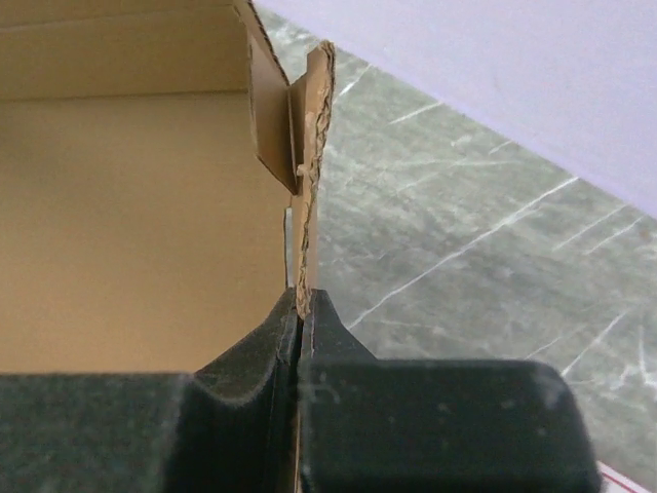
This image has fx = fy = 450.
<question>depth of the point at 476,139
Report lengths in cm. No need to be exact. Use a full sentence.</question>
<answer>The camera is separated from the point at 476,139 by 43 cm.</answer>
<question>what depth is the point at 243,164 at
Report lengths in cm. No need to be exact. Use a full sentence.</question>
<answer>The estimated depth of the point at 243,164 from the camera is 21 cm.</answer>
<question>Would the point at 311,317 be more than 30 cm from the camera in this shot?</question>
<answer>no</answer>
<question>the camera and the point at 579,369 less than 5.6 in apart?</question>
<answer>no</answer>
